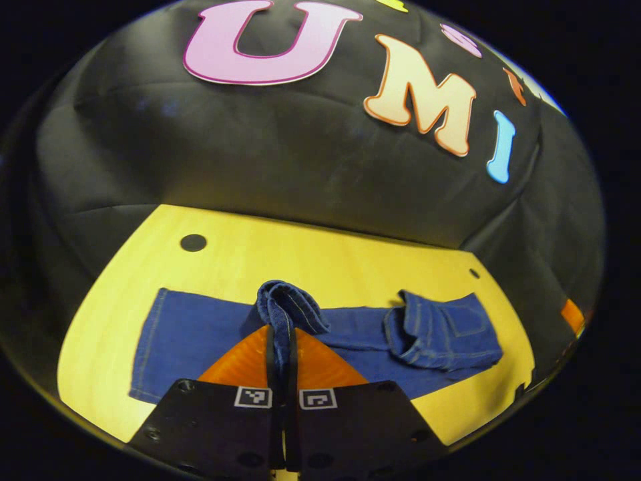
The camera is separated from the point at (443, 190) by 526 millimetres.
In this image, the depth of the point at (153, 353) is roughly 164 millimetres.
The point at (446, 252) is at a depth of 686 millimetres.
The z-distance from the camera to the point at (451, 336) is 297 millimetres.
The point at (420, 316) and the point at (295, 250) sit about 287 millimetres from each other.
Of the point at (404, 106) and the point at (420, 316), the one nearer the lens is the point at (420, 316).
